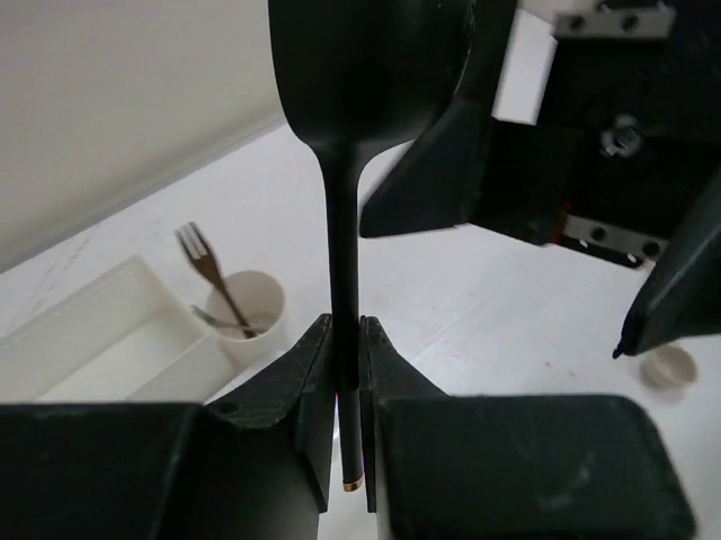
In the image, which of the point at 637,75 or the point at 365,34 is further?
the point at 637,75

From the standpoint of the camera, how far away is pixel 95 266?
51.9 cm

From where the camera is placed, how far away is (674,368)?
458 mm

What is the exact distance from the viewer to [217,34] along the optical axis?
0.523 metres

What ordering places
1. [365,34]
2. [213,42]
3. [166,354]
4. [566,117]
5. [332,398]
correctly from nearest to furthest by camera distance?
1. [365,34]
2. [332,398]
3. [566,117]
4. [166,354]
5. [213,42]

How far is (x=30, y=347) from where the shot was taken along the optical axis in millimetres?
389

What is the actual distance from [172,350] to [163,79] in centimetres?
31.8

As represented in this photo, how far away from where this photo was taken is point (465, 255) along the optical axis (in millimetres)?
545

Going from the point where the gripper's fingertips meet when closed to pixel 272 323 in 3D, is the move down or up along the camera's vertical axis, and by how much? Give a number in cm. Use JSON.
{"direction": "down", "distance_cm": 3.6}

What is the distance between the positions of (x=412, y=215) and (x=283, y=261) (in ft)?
1.223

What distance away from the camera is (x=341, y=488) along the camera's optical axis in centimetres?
40.2

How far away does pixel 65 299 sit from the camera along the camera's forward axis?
15.18 inches

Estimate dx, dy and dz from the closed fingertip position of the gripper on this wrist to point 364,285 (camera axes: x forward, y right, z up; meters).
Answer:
(0.369, 0.007, 0.006)

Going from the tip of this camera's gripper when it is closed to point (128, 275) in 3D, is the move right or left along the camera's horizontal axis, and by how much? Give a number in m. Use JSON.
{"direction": "left", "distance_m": 0.219}

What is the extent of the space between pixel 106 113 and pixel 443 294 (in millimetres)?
439

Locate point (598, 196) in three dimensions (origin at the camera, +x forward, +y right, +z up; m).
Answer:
(0.187, 0.100, 0.034)

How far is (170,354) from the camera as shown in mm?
461

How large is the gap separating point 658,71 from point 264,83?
56.4 cm

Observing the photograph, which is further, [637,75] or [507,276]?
[507,276]

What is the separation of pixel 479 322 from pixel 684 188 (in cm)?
34.4

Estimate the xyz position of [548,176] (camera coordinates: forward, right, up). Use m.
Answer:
(0.187, 0.079, 0.043)

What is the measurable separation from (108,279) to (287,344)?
7.13 inches

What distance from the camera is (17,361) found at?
1.272ft

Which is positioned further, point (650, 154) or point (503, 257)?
point (503, 257)

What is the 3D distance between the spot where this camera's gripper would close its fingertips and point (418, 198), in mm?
61

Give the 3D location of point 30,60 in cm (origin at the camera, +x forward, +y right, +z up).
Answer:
(41.5, -31.7, 20.6)

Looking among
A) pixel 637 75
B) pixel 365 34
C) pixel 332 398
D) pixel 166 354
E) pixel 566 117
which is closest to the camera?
pixel 365 34
